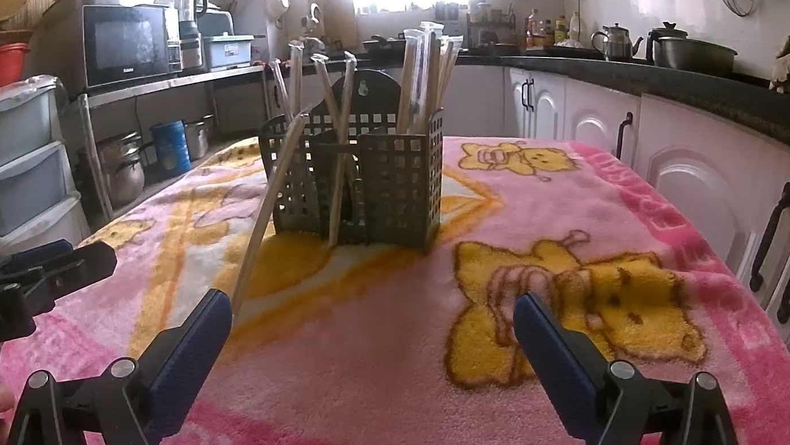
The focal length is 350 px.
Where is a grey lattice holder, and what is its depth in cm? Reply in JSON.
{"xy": [393, 200], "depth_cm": 31.6}
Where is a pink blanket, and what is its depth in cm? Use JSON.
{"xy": [370, 413], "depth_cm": 16.5}
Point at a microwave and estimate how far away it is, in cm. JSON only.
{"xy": [98, 48], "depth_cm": 72.6}
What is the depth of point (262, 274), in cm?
30.1
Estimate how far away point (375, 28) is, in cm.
212.5
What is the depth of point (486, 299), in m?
0.25
